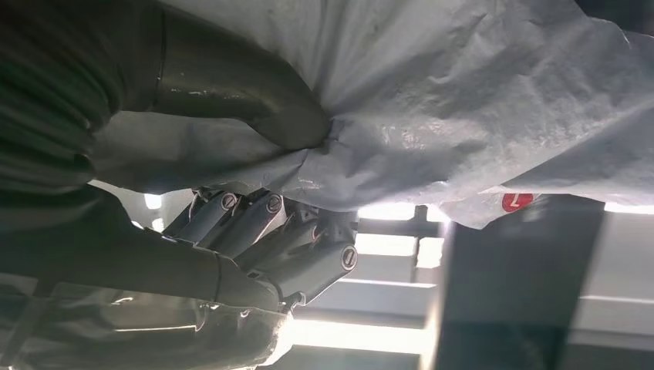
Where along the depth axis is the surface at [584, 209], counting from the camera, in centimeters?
Around 27.5 centimeters.
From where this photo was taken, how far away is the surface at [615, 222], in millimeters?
Around 276 millimeters.
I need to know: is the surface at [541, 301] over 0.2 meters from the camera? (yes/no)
Yes.
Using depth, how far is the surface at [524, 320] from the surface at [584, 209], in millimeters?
Around 129 millimeters.
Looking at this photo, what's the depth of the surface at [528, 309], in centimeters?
Around 32.3 centimeters.
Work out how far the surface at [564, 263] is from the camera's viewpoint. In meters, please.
Around 0.296 meters.
